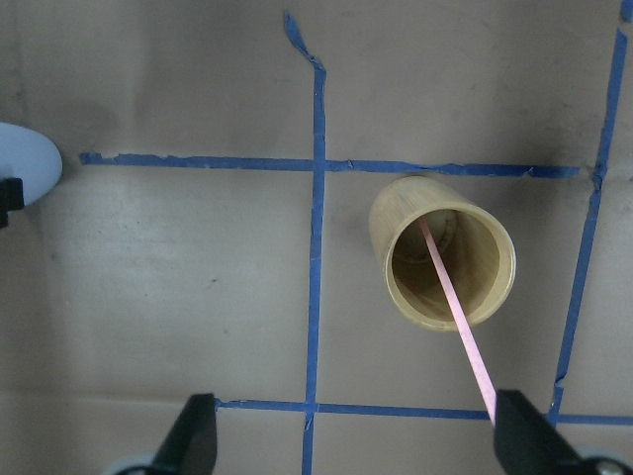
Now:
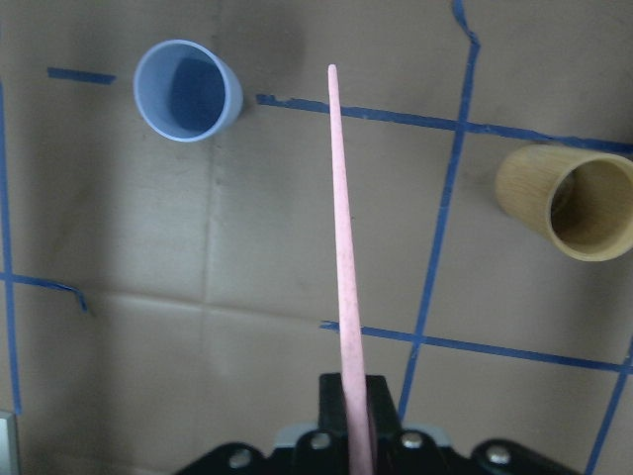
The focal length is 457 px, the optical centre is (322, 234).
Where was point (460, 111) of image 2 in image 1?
[315, 148]
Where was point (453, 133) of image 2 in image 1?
[311, 174]
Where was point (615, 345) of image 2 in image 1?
[536, 393]
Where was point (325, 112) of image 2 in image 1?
[161, 165]
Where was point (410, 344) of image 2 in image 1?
[303, 414]
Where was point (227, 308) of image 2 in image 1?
[91, 394]
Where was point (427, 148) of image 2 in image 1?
[285, 194]
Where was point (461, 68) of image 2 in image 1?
[308, 99]
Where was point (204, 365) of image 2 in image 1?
[77, 458]
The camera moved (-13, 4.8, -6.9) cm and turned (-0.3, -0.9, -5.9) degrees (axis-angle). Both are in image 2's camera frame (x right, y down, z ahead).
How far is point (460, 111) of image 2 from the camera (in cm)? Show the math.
Same point in image 1: (315, 148)
Lens distortion: small
Corrected for the turn = (315, 148) rotated by (0.3, 0.9, 5.9) degrees = (331, 146)
Shift in x = 331 − 460 = -129 px
Pixels from centre = 331 − 322 = 9 px
Depth = (focal length × move right − pixels from centre × move ahead) / shift = (457 × (-13) − 9 × (-6.9)) / (-129) = (-5941 − (-62.1)) / (-129) = -5878.9 / (-129) = 45.6 cm
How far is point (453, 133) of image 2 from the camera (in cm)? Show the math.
Same point in image 1: (311, 174)
Lens distortion: small
Corrected for the turn = (311, 174) rotated by (0.3, 0.9, 5.9) degrees = (325, 171)
Shift in x = 325 − 453 = -128 px
Pixels from centre = 325 − 322 = 3 px
Depth = (focal length × move right − pixels from centre × move ahead) / shift = (457 × (-13) − 3 × (-6.9)) / (-128) = (-5941 − (-20.7)) / (-128) = -5920.3 / (-128) = 46.3 cm
